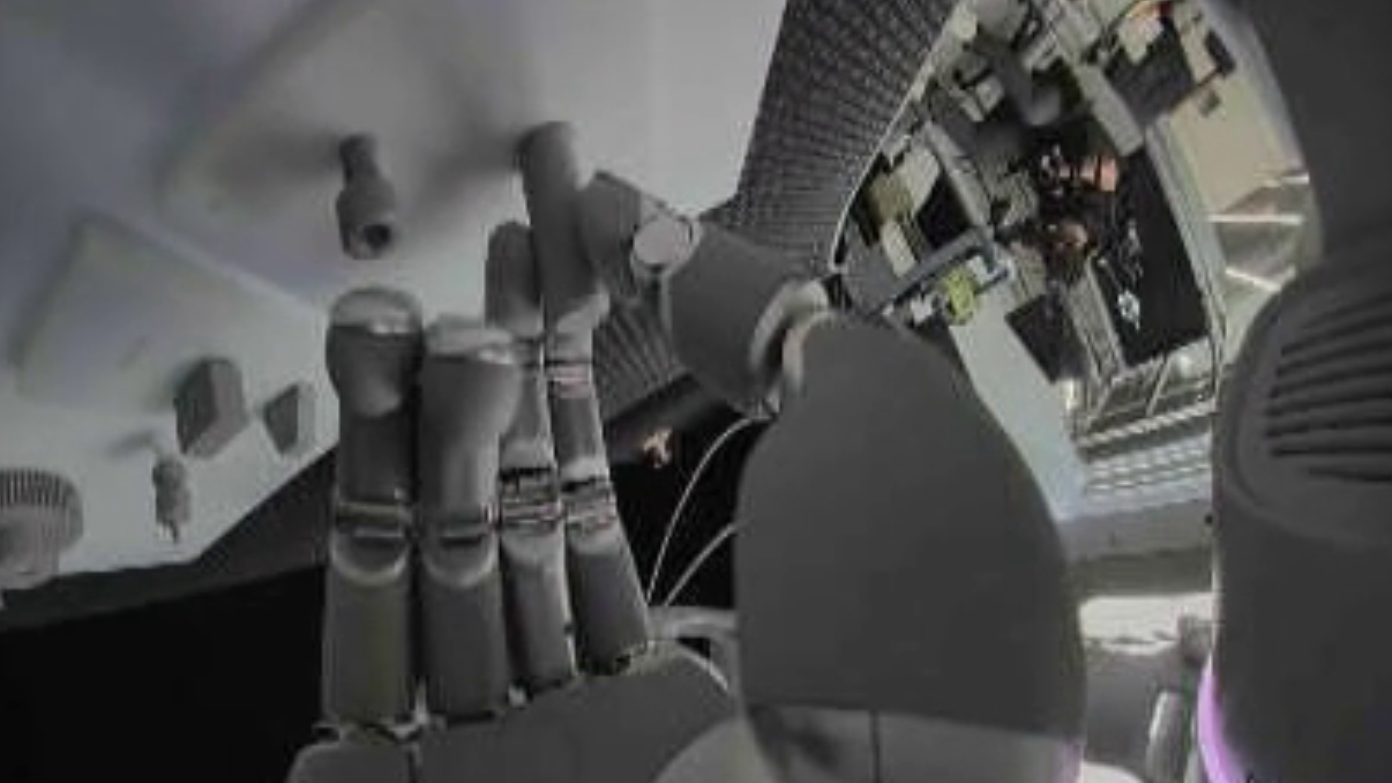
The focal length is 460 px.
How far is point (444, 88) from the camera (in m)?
0.088
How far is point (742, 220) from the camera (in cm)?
27.2
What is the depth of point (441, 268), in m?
0.146
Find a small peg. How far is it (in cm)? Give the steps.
Position in the image: (365, 195)
Edge pixels: (367, 136), (367, 258)
Apparent span = 258 − 136 = 122 px
Actual span ≈ 2.2 cm
Distance = focal length × actual span ÷ apparent span = 460 × 2.2 ÷ 122 = 8.3 cm
